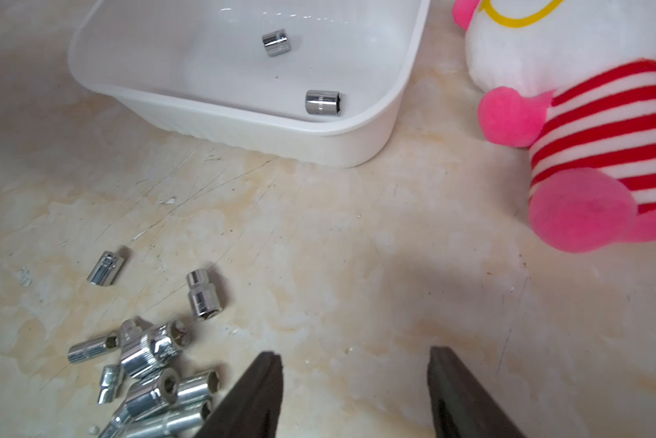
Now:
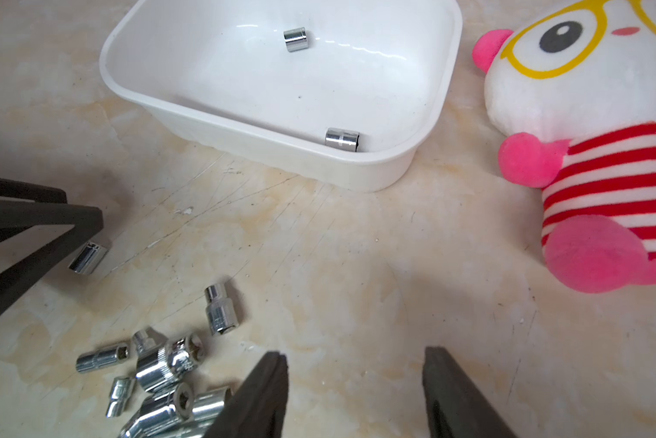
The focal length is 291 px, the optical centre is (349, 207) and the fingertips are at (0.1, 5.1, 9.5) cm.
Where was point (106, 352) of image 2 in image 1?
[96, 341]
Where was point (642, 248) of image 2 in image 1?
[631, 199]
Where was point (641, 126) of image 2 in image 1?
[630, 65]
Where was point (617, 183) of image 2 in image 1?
[604, 130]
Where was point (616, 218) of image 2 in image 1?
[605, 169]
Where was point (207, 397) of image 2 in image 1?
[193, 380]
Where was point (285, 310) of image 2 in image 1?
[268, 293]
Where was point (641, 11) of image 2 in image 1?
out of view
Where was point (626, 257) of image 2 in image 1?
[610, 208]
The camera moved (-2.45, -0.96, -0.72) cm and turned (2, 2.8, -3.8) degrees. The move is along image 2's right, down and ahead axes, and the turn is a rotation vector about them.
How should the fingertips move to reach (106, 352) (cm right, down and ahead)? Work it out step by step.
Match in image 1: (96, 341)
Lens distortion: small
Without the rotation = (96, 341) rotated by (-2, -2.8, 3.8) degrees = (56, 341)
Shift in x = 56 - 106 = -50 px
Pixels from centre = 56 - 349 = -293 px
Depth = (focal length * move right - pixels from centre * move ahead) / shift = (291 * (-2.45) - (-293) * (-0.72)) / (-50) = (-712.95 - 210.96) / (-50) = -923.91 / (-50) = 18.5 cm
Right of the camera ~ -15.5 cm
Down from the camera ~ 8.6 cm
Offset = (right, down, depth) - fingertips = (-15.5, 8.6, 18.5) - (0.1, 5.1, 9.5) = (-15.6, 3.5, 9.0) cm
Between the fingers? no
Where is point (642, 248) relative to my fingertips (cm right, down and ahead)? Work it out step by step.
Match in image 1: (631, 199)
Lens distortion: small
Without the rotation = (631, 199) rotated by (-2, -2.8, 3.8) degrees = (604, 227)
Shift in x = 604 - 642 = -38 px
Pixels from centre = 604 - 349 = 255 px
Depth = (focal length * move right - pixels from centre * move ahead) / shift = (291 * (-2.45) - 255 * (-0.72)) / (-38) = (-712.95 - (-183.6)) / (-38) = -529.35 / (-38) = 13.9 cm
Right of the camera = (x - centre x) * depth / focal length = (642 - 349) * 13.9 / 291 = 14.0 cm
Down from the camera = (y - centre y) * depth / focal length = (248 - 207) * 13.9 / 291 = 2.0 cm
Offset = (right, down, depth) - fingertips = (14.0, 2.0, 13.9) - (0.1, 5.1, 9.5) = (13.9, -3.1, 4.4) cm
Between the fingers? no
